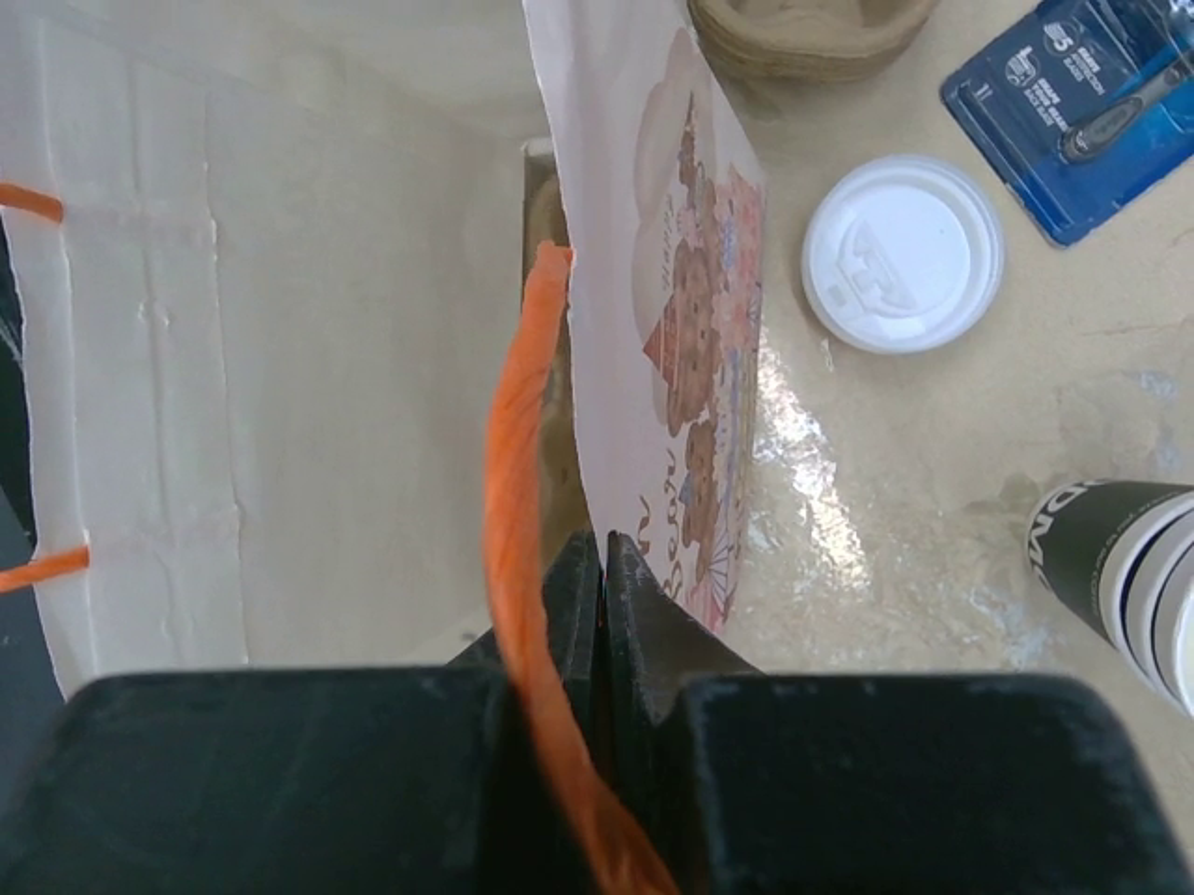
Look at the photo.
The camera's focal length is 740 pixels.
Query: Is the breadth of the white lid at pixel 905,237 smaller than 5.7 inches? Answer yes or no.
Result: Yes.
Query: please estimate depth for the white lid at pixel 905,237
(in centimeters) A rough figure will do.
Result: 35
